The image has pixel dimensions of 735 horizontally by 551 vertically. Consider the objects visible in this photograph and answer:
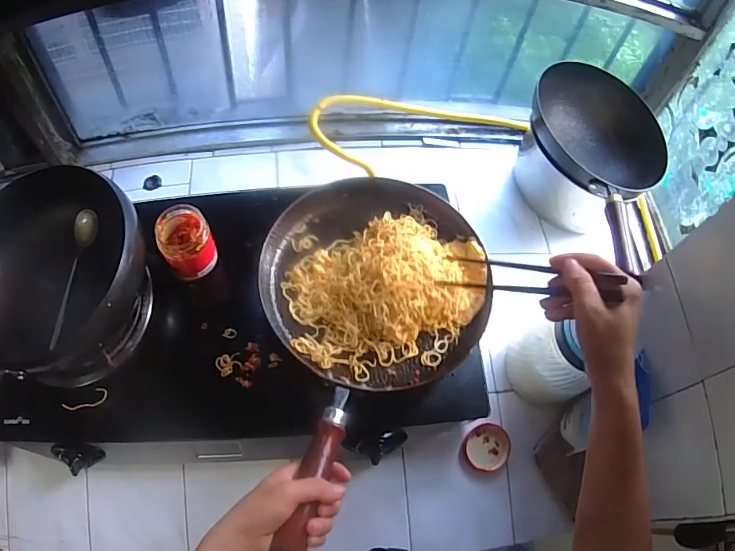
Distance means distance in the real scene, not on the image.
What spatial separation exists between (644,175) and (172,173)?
803 mm

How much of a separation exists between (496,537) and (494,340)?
291mm

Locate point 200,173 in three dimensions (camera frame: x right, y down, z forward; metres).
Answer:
(-0.285, -0.182, 0.808)

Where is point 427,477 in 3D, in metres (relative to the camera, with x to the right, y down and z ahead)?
(0.086, 0.273, 0.625)

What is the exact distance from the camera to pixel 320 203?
64.4cm

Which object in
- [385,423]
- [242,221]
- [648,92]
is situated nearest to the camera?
[385,423]

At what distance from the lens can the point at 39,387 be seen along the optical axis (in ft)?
1.74

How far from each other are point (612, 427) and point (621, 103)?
66.6cm

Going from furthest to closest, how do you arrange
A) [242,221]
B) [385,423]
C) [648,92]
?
1. [648,92]
2. [242,221]
3. [385,423]

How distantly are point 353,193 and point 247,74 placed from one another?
345 mm

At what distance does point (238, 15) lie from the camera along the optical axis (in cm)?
70.1

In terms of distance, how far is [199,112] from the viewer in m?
0.81

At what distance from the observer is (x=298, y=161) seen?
0.82 meters

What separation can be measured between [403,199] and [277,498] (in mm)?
439

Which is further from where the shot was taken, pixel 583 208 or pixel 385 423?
pixel 583 208

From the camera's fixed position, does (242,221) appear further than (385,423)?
Yes

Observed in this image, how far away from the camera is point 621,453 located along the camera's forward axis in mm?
349

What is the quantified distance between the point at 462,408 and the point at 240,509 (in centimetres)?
34.0

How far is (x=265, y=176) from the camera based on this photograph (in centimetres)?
80.4

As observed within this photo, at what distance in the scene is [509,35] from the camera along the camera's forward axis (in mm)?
786

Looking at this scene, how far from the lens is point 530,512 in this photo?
616 millimetres

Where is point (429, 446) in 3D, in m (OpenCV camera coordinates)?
(0.088, 0.233, 0.644)
